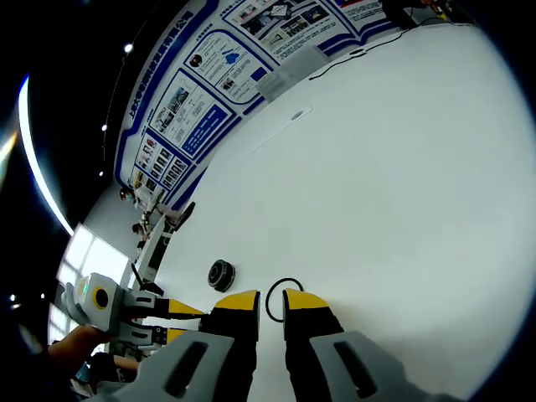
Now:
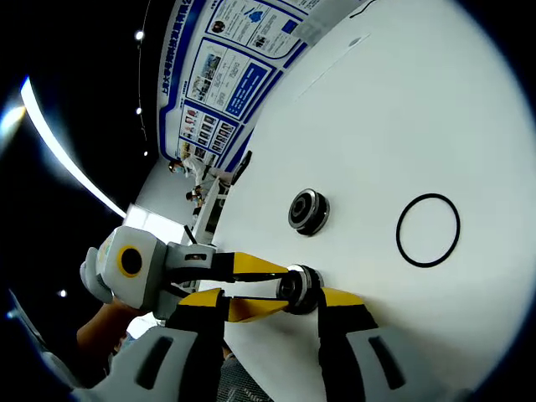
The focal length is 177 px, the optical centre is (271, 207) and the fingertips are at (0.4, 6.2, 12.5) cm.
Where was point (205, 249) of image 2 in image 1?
[150, 295]
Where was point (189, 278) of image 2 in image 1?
[138, 315]
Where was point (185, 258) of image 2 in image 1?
[136, 300]
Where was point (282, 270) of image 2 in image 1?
[200, 313]
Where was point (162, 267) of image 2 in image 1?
[121, 304]
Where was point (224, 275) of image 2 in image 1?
[163, 313]
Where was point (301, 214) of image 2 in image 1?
[215, 277]
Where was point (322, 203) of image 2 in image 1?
[229, 271]
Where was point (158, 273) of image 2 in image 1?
[118, 308]
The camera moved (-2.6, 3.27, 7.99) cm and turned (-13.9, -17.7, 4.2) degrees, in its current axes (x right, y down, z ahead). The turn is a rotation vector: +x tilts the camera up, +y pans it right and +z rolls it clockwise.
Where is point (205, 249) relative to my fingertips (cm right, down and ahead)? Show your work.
Same point in image 1: (150, 295)
Lens distortion: too large to triangulate
Depth ≈ 15.7 cm
Right of the camera ≈ -6.2 cm
Down from the camera ≈ 4.1 cm
Offset = (right, down, depth) - fingertips = (-6.2, 4.1, 15.7) - (0.4, 6.2, 12.5) = (-6.6, -2.1, 3.2) cm
Between the fingers? no
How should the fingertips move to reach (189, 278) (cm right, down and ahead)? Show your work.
Same point in image 1: (138, 315)
Lens distortion: too large to triangulate
Depth ≈ 15.0 cm
Right of the camera ≈ -8.0 cm
Down from the camera ≈ 7.0 cm
Offset = (right, down, depth) - fingertips = (-8.0, 7.0, 15.0) - (0.4, 6.2, 12.5) = (-8.4, 0.8, 2.5) cm
Between the fingers? no
